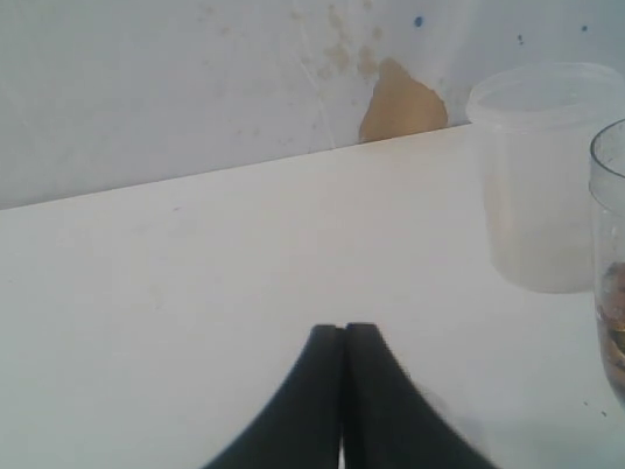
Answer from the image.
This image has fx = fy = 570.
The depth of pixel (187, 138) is 68.4 cm.
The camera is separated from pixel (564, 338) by 36.7 cm.
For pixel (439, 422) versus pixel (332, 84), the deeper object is pixel (332, 84).
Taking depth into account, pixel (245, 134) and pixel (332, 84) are 12.1 cm apart.
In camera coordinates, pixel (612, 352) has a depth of 29.3 cm.
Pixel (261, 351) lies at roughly 41.6 cm from the camera.
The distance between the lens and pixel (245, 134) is 68.3 cm.
